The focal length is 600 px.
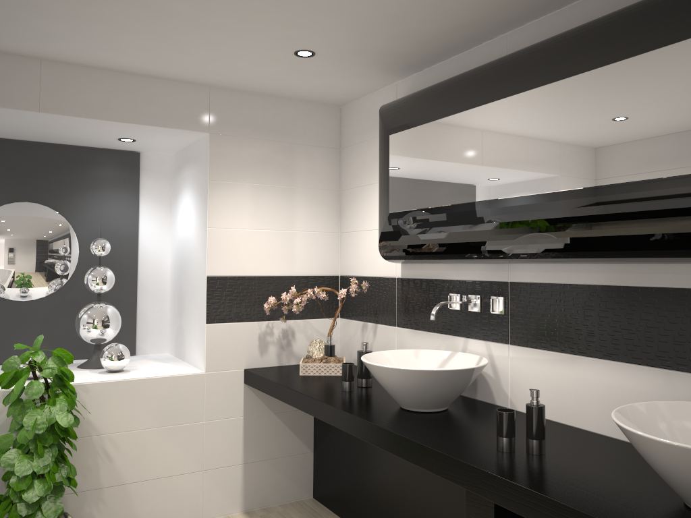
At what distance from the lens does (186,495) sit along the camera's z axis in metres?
3.38

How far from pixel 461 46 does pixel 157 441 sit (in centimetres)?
264

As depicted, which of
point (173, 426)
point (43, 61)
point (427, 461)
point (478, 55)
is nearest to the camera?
point (427, 461)

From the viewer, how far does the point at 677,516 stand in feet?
4.93

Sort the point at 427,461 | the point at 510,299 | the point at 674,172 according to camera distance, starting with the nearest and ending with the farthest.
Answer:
the point at 674,172 < the point at 427,461 < the point at 510,299

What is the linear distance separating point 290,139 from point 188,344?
1448 millimetres

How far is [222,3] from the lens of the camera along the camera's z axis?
2.43 metres

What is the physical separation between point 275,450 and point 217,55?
233cm

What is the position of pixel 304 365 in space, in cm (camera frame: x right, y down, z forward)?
(-23, 72, 340)

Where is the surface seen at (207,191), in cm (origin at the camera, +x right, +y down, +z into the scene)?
(-81, -28, 352)

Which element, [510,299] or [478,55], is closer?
[510,299]

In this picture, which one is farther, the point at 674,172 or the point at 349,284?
the point at 349,284

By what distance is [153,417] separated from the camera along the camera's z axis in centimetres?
331

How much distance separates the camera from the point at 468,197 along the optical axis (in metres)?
2.51

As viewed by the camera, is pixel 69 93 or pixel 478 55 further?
pixel 69 93

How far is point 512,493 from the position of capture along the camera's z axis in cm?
173

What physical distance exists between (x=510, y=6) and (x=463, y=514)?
215cm

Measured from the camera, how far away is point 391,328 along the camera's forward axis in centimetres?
342

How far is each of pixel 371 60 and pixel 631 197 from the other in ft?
5.36

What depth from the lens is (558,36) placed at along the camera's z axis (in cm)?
222

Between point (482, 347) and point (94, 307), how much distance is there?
7.51ft

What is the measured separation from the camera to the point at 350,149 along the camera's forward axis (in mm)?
3868

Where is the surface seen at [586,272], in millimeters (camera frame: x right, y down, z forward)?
(930, 129, 2306)
